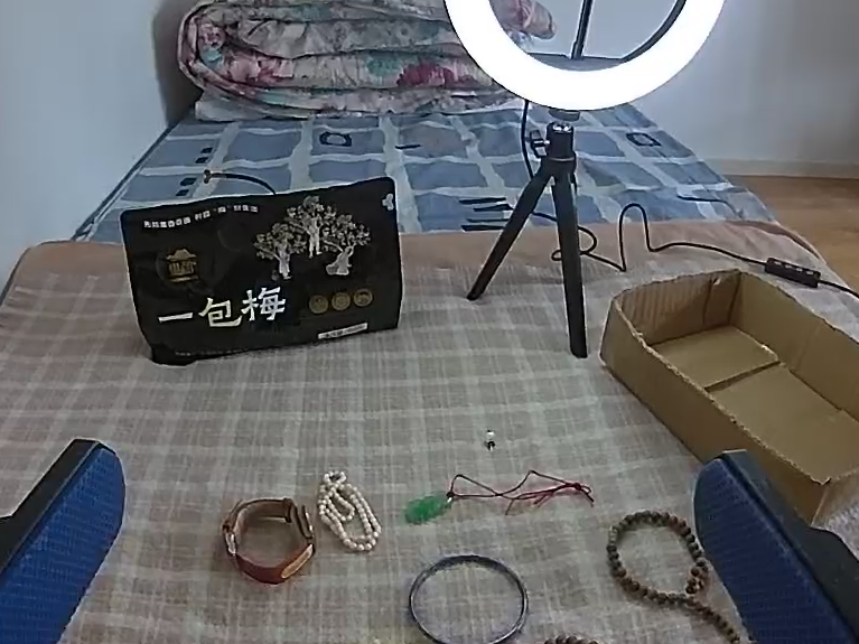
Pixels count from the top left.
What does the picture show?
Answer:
A gripper's two blue-padded jaws reach over a plaid cloth with jewelry, a black bag, a cardboard box and a ring light on a tripod.
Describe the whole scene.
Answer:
Several pieces of jewelry and a watch-like item with a brown strap lie on a beige plaid cloth, between two blue-padded gripper jaws. Behind them are a black bag with Chinese writing, an open cardboard box and a lit ring light on a small tripod. Folded floral bedding rests on a blue patterned sheet at the back.
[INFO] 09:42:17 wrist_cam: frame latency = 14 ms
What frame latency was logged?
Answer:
The logged frame latency was 14 ms.
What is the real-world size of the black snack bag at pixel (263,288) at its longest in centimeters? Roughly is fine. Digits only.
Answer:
24
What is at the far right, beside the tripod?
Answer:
It is an open cardboard box.
